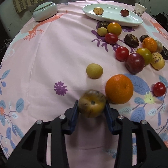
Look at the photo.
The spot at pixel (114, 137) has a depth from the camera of 10 centimeters.
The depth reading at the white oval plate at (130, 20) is 21 centimeters.
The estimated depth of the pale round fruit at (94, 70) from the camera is 13 centimeters.
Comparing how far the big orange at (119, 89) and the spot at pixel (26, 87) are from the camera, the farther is the spot at pixel (26, 87).
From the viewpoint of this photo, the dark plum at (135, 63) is 11 centimeters away.
